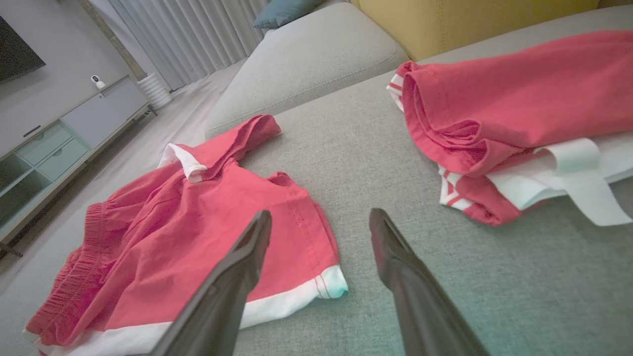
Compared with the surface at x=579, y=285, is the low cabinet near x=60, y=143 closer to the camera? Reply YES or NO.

NO.

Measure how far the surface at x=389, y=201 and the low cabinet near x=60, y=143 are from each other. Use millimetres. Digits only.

2622

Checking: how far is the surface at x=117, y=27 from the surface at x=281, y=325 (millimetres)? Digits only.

4284

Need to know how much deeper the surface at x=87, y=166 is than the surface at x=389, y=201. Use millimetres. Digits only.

2016

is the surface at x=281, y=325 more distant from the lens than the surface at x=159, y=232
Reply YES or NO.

NO.

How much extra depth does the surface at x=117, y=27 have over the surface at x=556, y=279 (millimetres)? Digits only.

2770

